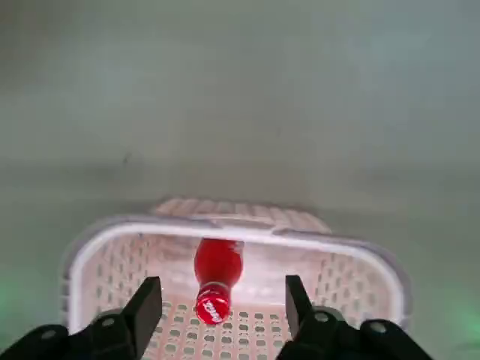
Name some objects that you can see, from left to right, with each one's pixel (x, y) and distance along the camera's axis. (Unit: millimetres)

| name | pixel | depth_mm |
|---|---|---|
| pink plastic basket | [107, 264] | 288 |
| red bottle | [218, 263] | 298 |

